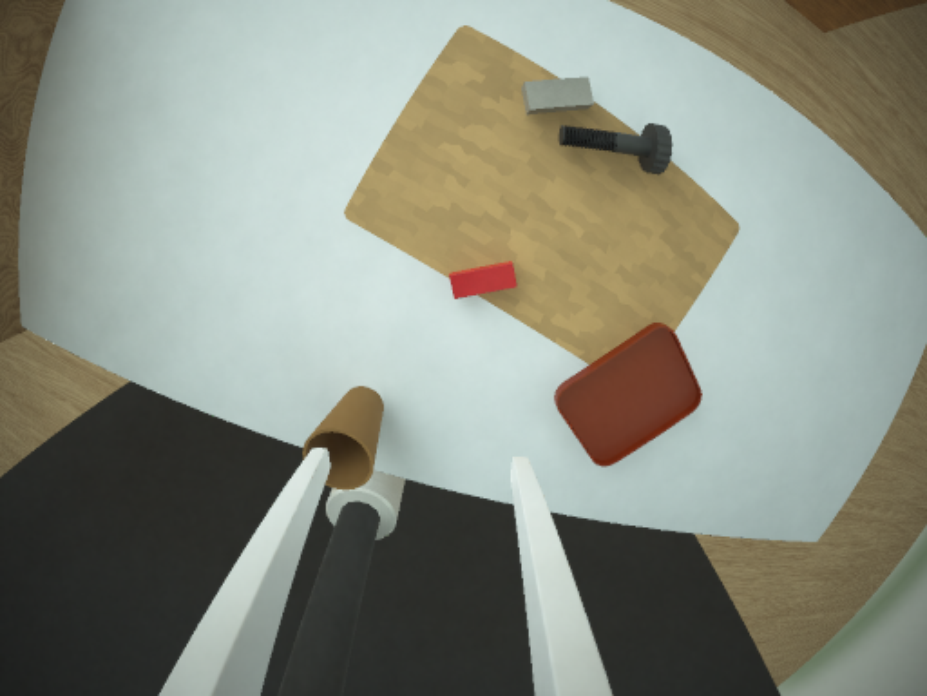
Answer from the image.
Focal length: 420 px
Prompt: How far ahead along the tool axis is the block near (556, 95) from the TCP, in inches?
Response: Roughly 11.3 in.

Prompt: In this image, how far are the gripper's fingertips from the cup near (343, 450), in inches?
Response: Roughly 12.3 in.

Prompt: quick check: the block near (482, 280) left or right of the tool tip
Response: Right.

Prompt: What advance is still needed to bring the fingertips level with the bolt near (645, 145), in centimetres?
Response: Roughly 27.3 cm.

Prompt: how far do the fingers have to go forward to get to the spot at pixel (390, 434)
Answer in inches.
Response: Roughly 11.5 in.

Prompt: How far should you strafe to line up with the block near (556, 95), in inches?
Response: Right 3.8 in.

